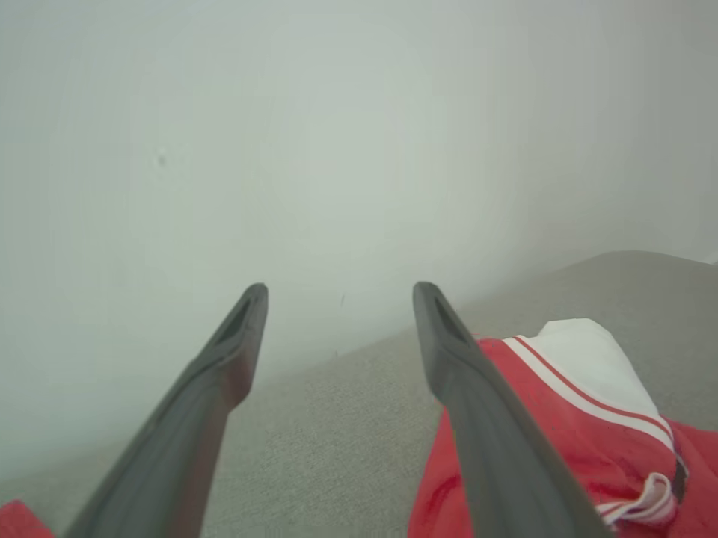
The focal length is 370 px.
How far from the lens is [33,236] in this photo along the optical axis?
350mm

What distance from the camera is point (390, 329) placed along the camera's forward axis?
592 mm

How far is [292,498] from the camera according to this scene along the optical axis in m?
0.25

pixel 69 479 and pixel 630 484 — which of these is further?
pixel 69 479

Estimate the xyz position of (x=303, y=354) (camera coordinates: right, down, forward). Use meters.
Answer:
(-0.082, 0.126, 0.534)

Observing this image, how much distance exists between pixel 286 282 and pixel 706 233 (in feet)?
3.72

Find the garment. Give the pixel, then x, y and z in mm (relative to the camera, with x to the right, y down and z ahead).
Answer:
(576,426), at (136, 99, 235)

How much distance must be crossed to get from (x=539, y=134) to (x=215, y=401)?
2.254ft

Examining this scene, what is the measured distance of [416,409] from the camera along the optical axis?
1.028 ft

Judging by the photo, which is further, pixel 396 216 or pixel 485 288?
pixel 485 288

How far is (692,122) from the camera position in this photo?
2.676ft

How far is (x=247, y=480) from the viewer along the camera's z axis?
263 millimetres

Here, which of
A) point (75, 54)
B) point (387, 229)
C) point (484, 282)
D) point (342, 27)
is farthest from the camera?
point (484, 282)

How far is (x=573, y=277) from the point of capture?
20.93 inches

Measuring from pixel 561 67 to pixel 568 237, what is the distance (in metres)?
0.30

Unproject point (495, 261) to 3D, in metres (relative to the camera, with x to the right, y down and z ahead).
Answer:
(0.238, -0.013, 0.654)

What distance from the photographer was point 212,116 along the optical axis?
15.62 inches

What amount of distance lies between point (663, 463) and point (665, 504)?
1.36 inches
